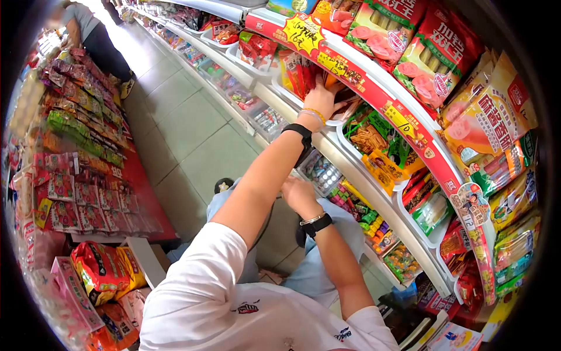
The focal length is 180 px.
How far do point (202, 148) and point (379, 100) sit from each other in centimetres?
100.8

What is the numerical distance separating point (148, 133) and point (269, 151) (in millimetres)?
1123

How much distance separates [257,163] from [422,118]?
0.29 meters

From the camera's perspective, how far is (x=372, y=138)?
40.3 cm

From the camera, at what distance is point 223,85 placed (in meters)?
0.80

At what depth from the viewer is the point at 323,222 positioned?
0.36 metres

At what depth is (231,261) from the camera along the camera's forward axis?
0.20 meters

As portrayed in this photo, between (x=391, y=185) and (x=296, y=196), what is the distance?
0.23m

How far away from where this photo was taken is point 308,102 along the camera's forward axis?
16.15 inches

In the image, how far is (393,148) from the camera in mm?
388

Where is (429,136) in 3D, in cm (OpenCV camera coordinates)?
(24.5, -5.6, 20.4)

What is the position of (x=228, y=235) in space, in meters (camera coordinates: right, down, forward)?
(-0.060, 0.082, 0.213)

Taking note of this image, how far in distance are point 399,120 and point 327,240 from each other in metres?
0.27

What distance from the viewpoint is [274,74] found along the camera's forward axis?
491 mm

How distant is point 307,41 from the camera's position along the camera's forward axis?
26.3 cm

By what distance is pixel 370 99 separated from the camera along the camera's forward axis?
254 mm

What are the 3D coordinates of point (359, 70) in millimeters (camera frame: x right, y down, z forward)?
(138, -164, 236)

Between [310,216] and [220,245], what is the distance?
0.21 m
